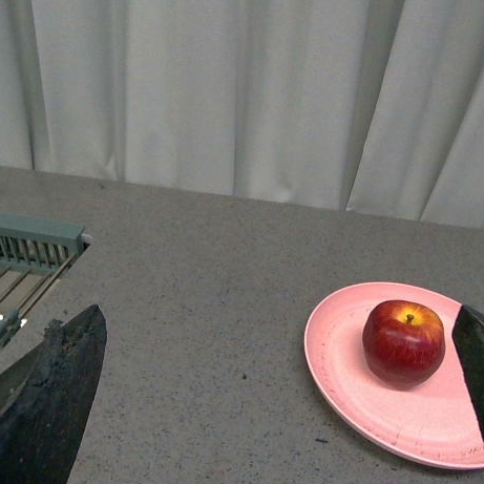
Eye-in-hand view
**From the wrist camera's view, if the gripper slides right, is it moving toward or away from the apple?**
toward

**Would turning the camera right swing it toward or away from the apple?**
toward

